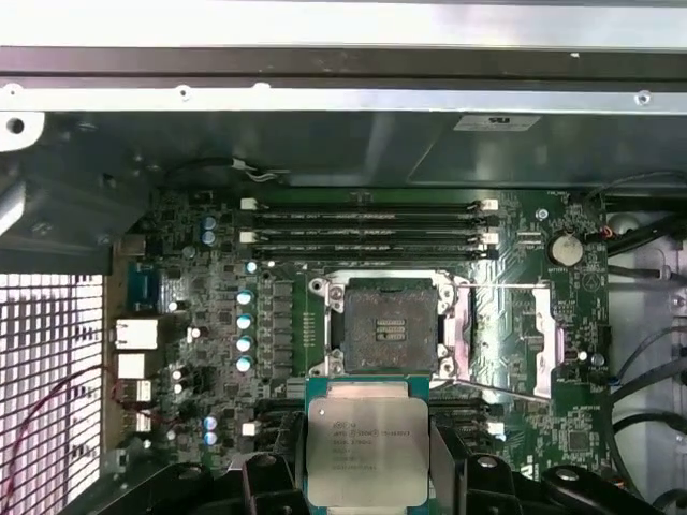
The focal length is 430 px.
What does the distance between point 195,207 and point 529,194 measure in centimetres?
21.8

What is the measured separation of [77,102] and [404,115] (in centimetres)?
9.7

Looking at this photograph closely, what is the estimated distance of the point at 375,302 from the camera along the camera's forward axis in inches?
10.65

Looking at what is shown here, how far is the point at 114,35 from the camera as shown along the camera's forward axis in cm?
12.2

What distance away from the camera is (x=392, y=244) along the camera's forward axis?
27.3 centimetres

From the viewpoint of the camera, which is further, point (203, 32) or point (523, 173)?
point (523, 173)

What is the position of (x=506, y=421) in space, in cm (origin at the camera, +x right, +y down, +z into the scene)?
(10.5, 10.2, 27.2)

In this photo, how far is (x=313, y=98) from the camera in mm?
125

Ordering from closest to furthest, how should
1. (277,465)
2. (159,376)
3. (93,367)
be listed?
(277,465), (93,367), (159,376)

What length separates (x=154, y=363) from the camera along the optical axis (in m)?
0.26

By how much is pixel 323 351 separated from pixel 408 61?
0.19 meters

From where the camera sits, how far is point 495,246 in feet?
0.87

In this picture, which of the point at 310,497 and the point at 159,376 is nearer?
the point at 310,497

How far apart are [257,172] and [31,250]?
0.12 meters

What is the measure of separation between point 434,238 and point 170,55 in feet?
0.63

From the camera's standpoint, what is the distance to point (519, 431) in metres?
0.27

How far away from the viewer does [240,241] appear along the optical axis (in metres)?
0.26

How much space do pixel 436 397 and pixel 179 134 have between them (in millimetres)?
211

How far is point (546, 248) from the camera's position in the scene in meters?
0.28

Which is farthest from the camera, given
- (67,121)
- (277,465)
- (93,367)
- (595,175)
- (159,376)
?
(159,376)

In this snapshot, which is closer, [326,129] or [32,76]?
[32,76]

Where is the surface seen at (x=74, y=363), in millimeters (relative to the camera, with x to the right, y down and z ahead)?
(-132, 49, 207)

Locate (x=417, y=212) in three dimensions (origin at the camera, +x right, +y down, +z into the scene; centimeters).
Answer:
(4.8, -3.2, 27.4)
